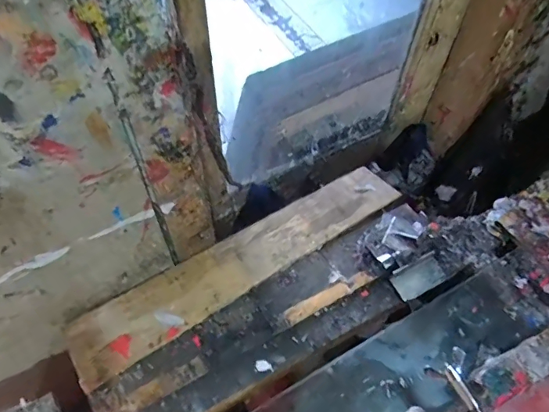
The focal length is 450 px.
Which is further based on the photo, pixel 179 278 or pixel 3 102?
pixel 179 278

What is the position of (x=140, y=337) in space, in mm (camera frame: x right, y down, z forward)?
(-132, 129, 446)

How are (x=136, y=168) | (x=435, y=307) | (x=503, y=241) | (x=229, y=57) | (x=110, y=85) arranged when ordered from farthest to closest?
(x=229, y=57) > (x=503, y=241) > (x=435, y=307) > (x=136, y=168) > (x=110, y=85)

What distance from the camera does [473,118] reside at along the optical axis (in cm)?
66.6

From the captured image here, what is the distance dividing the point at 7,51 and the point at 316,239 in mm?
356

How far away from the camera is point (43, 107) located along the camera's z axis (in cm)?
28.0

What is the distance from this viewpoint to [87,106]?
299 mm

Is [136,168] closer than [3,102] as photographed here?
No

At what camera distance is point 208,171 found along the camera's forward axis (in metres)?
0.57

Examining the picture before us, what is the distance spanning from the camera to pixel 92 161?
1.100 ft

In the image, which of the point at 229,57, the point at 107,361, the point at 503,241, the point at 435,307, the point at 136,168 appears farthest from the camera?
the point at 229,57

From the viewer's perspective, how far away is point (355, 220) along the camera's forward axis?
21.00 inches

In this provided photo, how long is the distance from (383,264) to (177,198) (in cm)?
23.4

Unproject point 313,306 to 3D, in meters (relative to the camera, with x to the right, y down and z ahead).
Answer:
(0.041, 0.106, 0.478)

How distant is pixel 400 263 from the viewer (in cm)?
49.7

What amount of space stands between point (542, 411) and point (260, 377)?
0.25 metres

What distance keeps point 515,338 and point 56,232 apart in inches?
17.60

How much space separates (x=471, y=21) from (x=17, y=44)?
53.2 cm

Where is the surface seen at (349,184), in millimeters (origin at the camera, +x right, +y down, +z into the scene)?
(95, -28, 579)

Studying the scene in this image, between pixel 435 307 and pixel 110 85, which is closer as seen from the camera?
pixel 110 85

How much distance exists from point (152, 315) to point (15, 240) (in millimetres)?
157

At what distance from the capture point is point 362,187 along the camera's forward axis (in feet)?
1.87

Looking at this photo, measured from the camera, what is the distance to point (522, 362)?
408 mm
